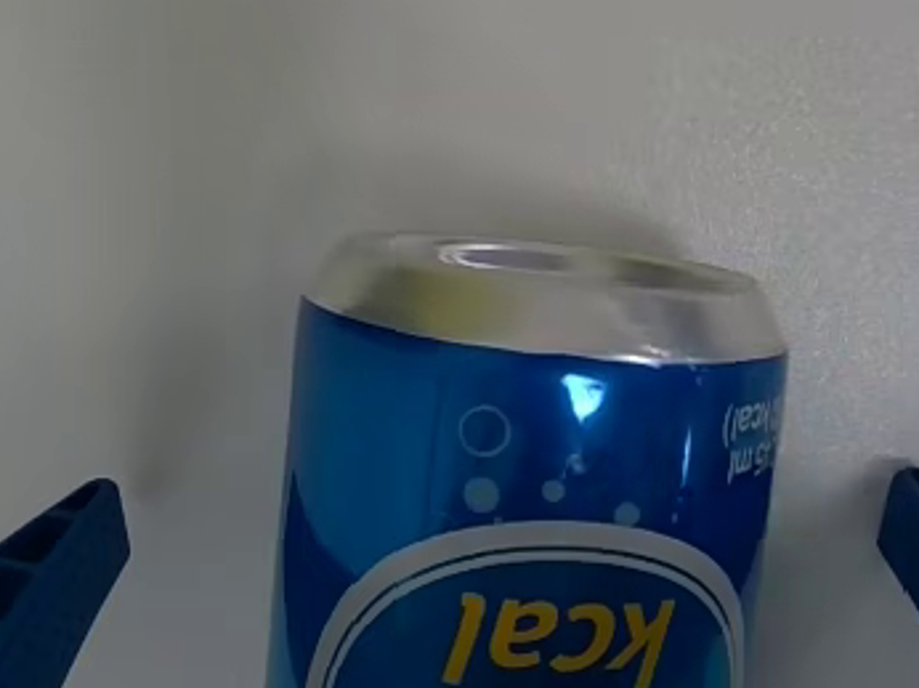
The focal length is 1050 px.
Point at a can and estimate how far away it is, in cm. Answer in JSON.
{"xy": [519, 676], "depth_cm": 9.0}
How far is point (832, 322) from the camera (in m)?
0.133
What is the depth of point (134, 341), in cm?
14.2
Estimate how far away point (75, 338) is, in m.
0.143
